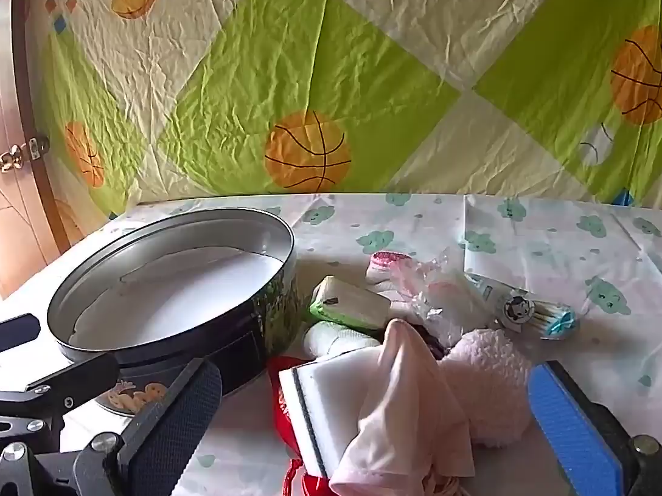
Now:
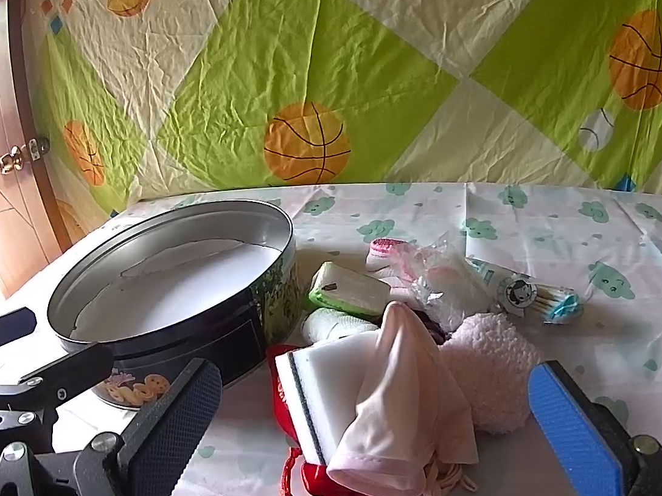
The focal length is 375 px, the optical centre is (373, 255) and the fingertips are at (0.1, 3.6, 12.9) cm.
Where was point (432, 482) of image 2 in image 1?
[430, 495]
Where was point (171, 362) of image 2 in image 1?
[172, 371]
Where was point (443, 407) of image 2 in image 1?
[442, 421]
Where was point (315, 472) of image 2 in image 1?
[316, 484]
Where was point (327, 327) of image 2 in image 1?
[327, 340]
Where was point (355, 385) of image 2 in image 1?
[357, 401]
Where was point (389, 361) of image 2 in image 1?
[391, 378]
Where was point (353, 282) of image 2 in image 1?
[355, 296]
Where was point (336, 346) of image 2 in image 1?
[339, 362]
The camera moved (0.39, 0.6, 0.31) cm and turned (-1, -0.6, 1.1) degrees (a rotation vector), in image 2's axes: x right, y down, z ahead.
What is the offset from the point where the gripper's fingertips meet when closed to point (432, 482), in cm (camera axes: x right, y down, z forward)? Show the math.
Match in image 1: (430, 495)
Lens distortion: too large to triangulate
Depth ≈ 16.8 cm
Right of the camera ≈ 3.1 cm
Down from the camera ≈ 11.9 cm
From the fingertips = (right, down, depth) − fingertips = (3.1, 11.9, 16.8) − (0.1, 3.6, 12.9) = (3.0, 8.3, 3.9) cm
If I closed now, would that point be between the fingertips? no
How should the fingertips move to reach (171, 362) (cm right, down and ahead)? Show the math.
Match in image 1: (172, 371)
Lens distortion: too large to triangulate
Depth ≈ 22.4 cm
Right of the camera ≈ -14.0 cm
Down from the camera ≈ 7.4 cm
From the fingertips = (right, down, depth) − fingertips = (-14.0, 7.4, 22.4) − (0.1, 3.6, 12.9) = (-14.1, 3.8, 9.5) cm
If I closed now, would that point be between the fingertips? no
